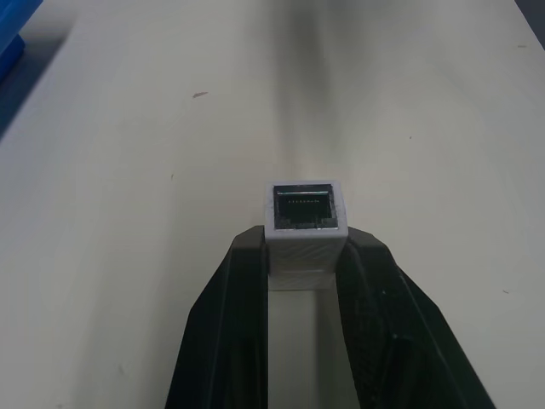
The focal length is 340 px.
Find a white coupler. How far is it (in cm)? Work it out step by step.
Location: (305, 212)
Endpoints: (265, 236), (346, 234)
Size in the image = √((346 − 265)² + (236 − 234)²) = 81 px
Physical size ≈ 2.0 cm
Distance from the camera = focal length × physical size / size in the image = 340 × 2.0 / 81 = 8.4 cm
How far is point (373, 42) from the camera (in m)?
0.170
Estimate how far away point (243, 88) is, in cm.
15.5
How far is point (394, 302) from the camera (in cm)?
6.4
